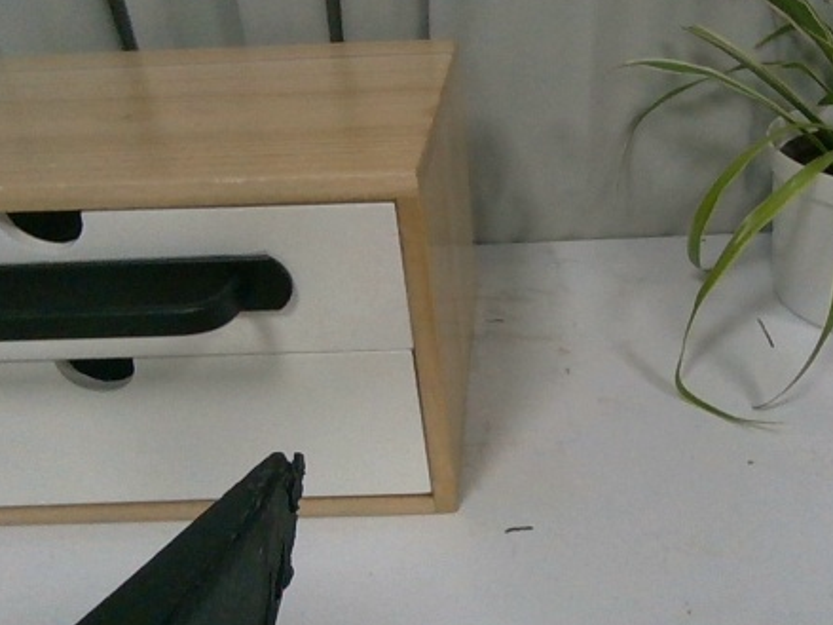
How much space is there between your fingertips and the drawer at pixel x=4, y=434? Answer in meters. 0.416 metres.
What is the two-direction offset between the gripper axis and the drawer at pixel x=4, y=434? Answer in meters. Left 0.282 metres; down 0.200 metres.
